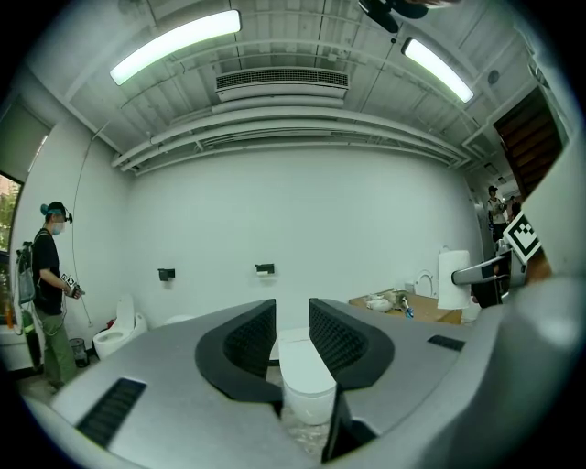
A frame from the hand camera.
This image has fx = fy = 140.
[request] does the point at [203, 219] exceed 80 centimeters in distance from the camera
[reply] yes
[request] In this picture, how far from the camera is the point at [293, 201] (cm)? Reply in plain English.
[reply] The range from the camera to the point at [293, 201] is 153 centimeters.
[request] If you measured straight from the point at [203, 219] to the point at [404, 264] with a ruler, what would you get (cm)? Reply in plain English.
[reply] The actual distance between the point at [203, 219] and the point at [404, 264] is close to 254 centimeters.
